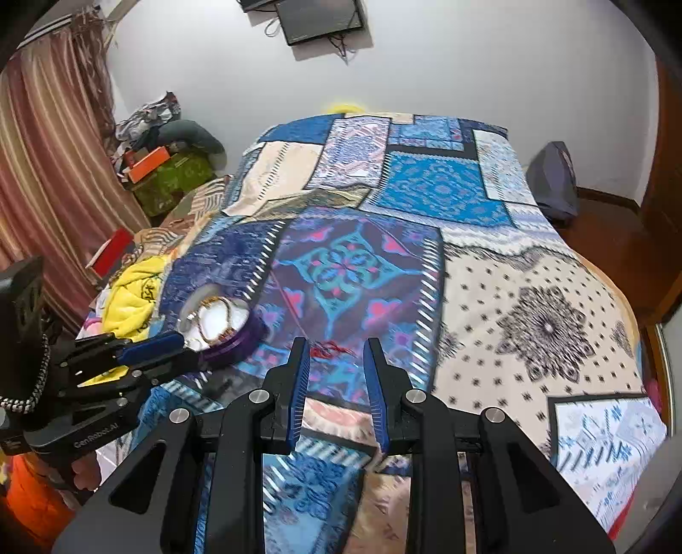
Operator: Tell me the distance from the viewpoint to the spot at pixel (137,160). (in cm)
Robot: 116.2 cm
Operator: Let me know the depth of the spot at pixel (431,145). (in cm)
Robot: 54.9 cm
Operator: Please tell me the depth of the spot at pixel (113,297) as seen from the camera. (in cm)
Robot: 47.4 cm
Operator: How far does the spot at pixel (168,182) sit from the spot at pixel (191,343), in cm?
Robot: 151.6 cm
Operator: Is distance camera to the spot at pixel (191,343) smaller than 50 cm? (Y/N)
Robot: Y
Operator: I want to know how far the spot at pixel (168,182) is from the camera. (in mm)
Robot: 1294 mm
